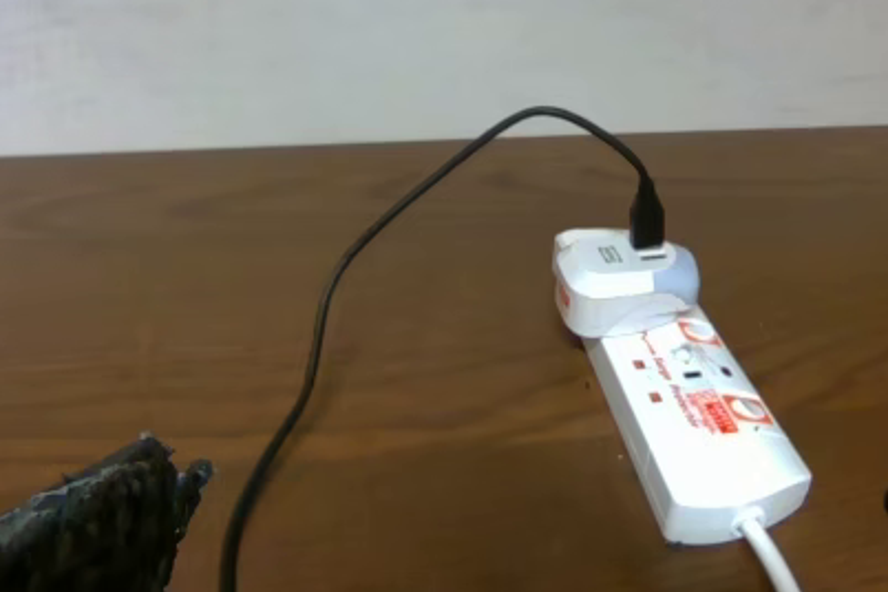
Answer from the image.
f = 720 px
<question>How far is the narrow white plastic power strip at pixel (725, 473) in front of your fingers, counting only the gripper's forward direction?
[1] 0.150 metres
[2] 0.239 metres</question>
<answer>1</answer>
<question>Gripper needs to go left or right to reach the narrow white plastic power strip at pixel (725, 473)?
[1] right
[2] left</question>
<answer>1</answer>
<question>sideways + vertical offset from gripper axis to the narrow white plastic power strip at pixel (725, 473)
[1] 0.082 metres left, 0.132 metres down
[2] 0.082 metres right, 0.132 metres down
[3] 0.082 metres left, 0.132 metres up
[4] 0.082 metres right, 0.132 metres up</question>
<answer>2</answer>
